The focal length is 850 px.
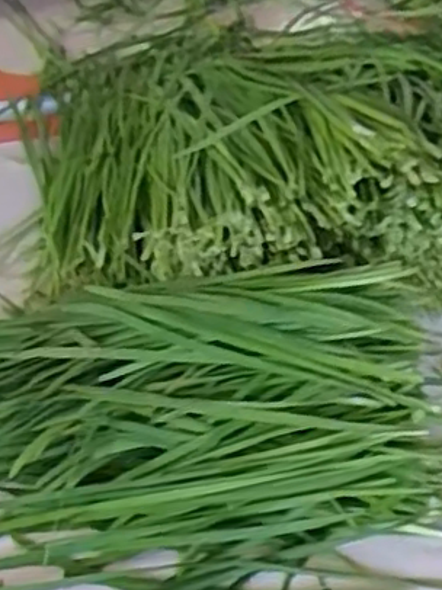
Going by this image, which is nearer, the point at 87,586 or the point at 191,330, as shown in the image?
the point at 87,586

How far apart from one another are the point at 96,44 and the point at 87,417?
19.51 inches

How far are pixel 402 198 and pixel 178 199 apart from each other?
0.460 ft

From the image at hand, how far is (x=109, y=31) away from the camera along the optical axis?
0.856 metres

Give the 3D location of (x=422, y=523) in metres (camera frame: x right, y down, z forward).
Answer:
(0.112, 0.128, 0.469)

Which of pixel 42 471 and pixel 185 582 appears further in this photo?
pixel 42 471

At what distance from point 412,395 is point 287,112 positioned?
0.734ft

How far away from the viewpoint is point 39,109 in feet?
2.509

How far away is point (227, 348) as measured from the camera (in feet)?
1.570

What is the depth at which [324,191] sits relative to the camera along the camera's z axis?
532 millimetres

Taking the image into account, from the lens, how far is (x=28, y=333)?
1.688ft

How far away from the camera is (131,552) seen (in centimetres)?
45.2

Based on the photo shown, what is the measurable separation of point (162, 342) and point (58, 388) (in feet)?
0.214

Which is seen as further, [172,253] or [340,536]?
[172,253]

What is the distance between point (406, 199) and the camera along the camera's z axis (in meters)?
0.542

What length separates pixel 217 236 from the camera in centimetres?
51.6

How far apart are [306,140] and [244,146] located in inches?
1.58

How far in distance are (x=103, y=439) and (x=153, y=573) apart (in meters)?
0.080

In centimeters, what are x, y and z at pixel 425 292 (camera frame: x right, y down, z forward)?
(13.8, -0.1, 57.9)

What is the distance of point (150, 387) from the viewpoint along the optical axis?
0.479 m

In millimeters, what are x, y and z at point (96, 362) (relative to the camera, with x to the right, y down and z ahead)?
(-71, 39, 482)
